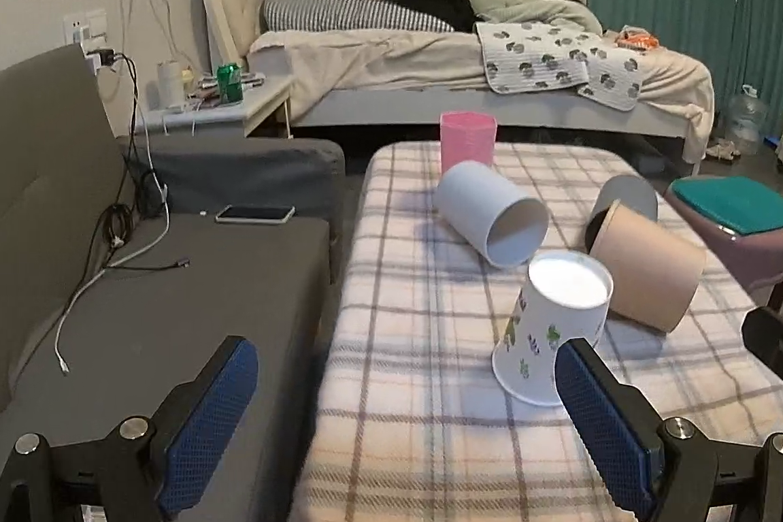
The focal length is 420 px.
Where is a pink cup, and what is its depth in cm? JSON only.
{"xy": [467, 135], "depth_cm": 42.6}
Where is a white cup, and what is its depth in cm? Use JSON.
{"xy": [565, 295], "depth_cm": 21.4}
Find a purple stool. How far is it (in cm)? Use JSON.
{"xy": [762, 258], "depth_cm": 48.6}
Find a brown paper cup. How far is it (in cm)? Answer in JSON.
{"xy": [656, 271], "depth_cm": 26.1}
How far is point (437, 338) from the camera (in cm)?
29.7
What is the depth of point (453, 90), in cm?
146.0
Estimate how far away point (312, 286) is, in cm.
68.3
